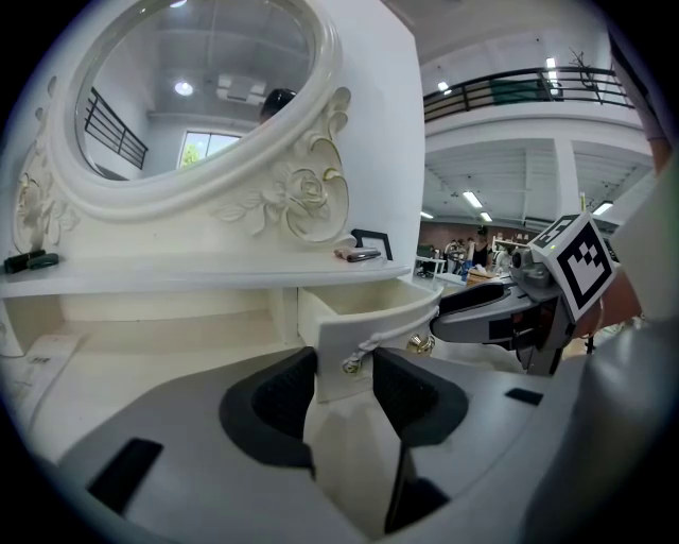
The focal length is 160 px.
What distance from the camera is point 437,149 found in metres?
2.031

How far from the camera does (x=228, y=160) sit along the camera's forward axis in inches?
5.98

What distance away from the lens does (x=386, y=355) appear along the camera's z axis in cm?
8.6

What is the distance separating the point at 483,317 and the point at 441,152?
3.253 meters

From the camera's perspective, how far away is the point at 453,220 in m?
4.110

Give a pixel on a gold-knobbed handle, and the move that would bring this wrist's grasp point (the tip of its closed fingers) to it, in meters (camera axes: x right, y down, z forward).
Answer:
[421,341], offset (0.059, 0.006, 0.008)

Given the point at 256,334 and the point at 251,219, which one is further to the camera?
the point at 251,219

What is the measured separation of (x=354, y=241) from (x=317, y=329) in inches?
9.55

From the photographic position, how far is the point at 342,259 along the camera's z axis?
0.674ft

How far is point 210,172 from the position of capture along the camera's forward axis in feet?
0.473

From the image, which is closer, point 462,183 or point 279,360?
point 279,360

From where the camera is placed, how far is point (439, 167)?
2630 mm

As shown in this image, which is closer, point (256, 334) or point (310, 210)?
point (256, 334)

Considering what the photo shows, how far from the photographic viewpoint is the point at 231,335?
16.5cm

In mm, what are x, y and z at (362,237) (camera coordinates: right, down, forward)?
(48, -73, 355)

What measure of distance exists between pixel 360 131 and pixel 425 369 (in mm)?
443

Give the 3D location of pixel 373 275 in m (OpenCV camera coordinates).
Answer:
(0.034, 0.006, 0.165)

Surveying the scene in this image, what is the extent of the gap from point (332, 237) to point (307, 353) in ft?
0.710
